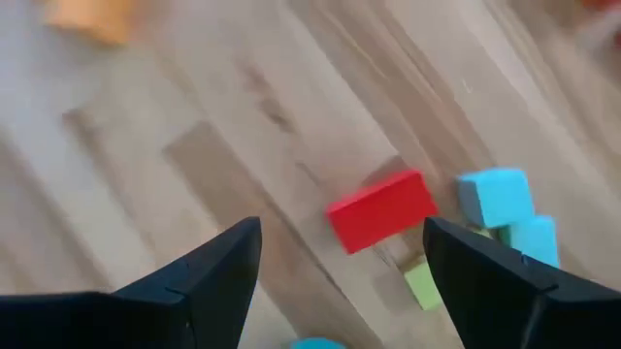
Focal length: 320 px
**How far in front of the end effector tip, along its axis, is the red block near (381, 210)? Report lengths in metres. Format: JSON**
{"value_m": 0.066}

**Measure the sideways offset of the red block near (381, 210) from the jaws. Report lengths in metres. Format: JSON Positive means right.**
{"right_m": 0.027}

